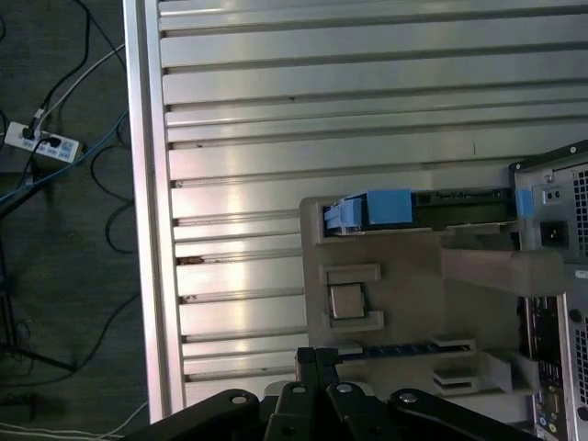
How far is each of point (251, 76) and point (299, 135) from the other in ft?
0.26

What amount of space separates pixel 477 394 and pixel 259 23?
0.45 metres

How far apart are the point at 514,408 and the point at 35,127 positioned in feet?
4.72

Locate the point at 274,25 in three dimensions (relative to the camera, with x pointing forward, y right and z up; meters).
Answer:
(0.386, -0.019, 0.213)

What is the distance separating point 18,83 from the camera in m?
1.22

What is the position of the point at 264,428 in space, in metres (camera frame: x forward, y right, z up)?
(0.107, -0.008, -0.060)

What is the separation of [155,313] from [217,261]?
0.268 ft

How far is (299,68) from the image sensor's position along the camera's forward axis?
15.15 inches

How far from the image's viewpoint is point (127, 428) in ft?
3.87

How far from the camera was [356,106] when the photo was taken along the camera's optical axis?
0.39 m

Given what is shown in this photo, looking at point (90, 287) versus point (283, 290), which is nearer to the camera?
point (283, 290)

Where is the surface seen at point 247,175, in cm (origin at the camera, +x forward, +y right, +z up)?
(38.1, -4.6, 5.1)

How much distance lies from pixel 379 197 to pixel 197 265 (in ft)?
0.73

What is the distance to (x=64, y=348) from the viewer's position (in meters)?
1.18

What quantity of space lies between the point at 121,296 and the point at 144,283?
0.94 m

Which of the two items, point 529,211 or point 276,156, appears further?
point 276,156

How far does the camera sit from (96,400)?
1184mm

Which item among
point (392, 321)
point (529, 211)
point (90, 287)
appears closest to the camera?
point (529, 211)

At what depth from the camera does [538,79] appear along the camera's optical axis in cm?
39.0

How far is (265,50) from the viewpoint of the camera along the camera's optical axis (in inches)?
15.14

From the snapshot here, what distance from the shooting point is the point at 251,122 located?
38.2cm

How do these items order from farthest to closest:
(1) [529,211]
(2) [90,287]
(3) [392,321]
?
(2) [90,287], (3) [392,321], (1) [529,211]
